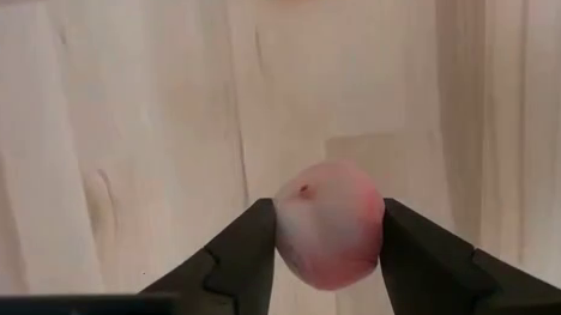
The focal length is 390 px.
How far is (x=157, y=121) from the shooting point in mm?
217

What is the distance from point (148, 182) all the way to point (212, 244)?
0.160 m

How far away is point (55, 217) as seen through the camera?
22.8cm

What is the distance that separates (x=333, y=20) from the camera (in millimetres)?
207

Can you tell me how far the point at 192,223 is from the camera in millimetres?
231

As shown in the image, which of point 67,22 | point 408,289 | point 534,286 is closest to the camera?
point 534,286

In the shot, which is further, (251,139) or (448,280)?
(251,139)

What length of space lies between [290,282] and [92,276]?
119 millimetres

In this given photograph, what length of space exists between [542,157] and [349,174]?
0.618ft

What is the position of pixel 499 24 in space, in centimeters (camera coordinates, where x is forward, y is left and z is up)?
(21.0, -12.4, 7.5)

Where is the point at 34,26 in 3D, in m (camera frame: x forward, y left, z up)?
(0.204, 0.128, 0.068)

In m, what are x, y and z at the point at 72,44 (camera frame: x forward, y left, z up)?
(0.206, 0.110, 0.060)

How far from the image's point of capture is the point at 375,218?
0.327 ft

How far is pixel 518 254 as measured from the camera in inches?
9.57

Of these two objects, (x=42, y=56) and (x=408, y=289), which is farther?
(x=42, y=56)

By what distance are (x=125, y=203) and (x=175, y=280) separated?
0.179 m

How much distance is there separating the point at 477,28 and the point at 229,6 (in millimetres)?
138

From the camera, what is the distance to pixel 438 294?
71mm

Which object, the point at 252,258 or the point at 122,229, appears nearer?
the point at 252,258

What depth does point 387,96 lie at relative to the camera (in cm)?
21.7

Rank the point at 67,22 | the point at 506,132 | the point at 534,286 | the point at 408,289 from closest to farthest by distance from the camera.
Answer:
the point at 534,286, the point at 408,289, the point at 67,22, the point at 506,132

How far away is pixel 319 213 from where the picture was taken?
0.100 meters

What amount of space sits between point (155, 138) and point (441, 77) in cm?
16.6
